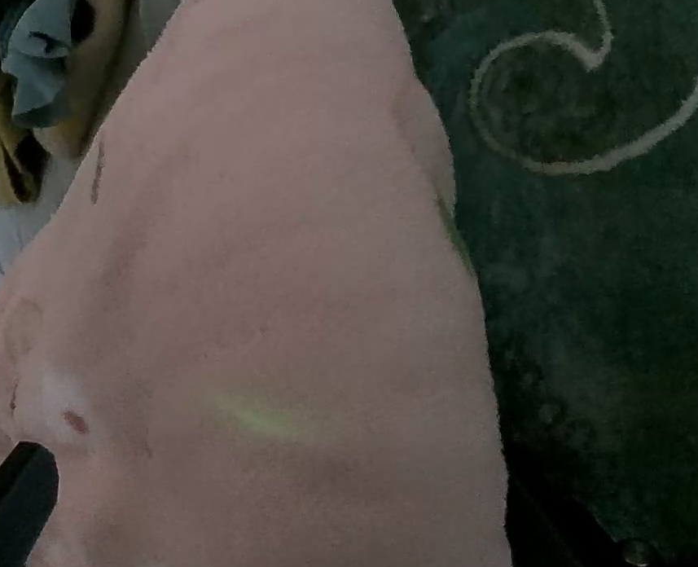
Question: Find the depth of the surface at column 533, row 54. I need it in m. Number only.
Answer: 0.106

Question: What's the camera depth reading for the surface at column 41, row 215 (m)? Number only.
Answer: 0.386

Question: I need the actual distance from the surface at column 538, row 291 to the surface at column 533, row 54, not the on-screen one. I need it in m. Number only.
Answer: 0.056

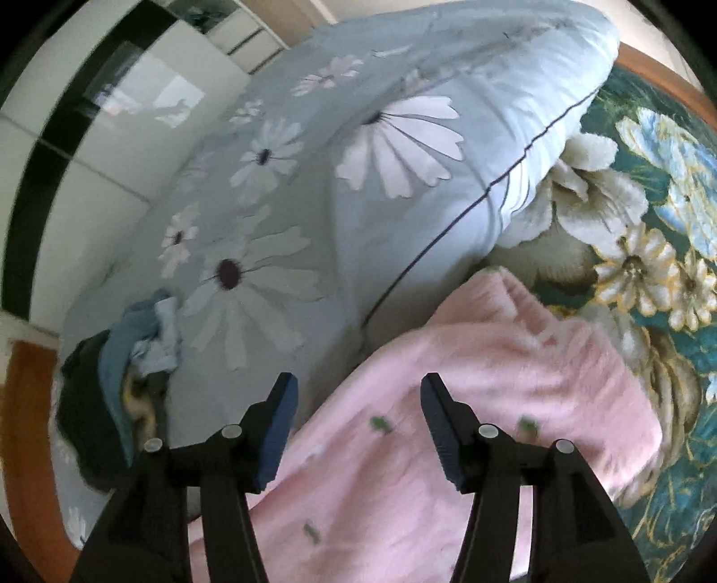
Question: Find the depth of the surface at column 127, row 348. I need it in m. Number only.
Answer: 0.296

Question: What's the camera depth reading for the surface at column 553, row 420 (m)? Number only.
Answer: 0.095

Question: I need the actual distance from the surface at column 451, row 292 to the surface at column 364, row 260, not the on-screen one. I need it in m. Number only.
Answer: 0.065

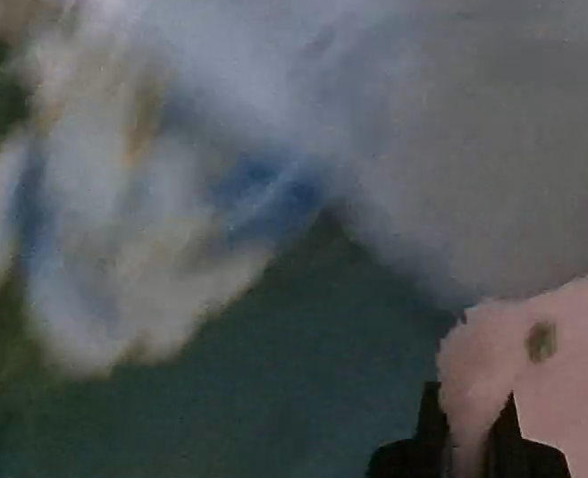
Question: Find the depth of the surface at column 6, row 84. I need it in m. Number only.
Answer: 0.242

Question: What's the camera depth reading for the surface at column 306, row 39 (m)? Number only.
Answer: 0.231

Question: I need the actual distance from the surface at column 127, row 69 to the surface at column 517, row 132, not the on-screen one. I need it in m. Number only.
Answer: 0.190

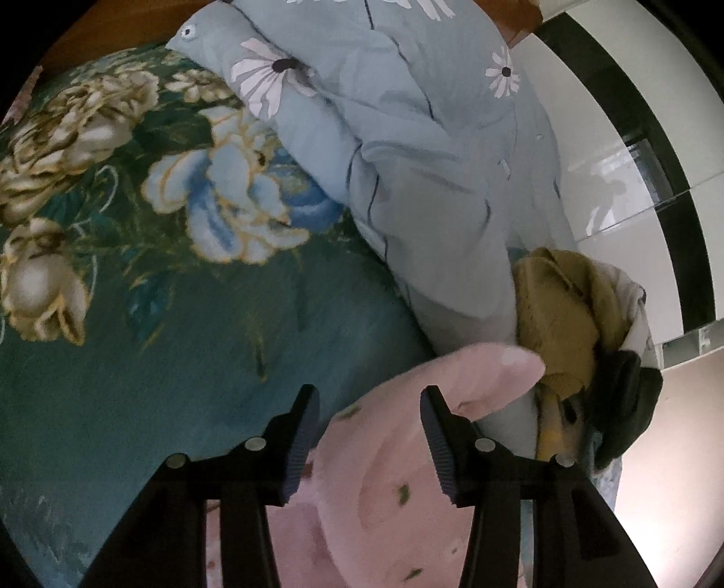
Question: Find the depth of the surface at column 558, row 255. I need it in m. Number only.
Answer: 0.293

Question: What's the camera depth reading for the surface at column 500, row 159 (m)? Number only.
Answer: 0.482

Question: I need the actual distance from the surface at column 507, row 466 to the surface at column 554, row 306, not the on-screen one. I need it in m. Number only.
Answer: 0.281

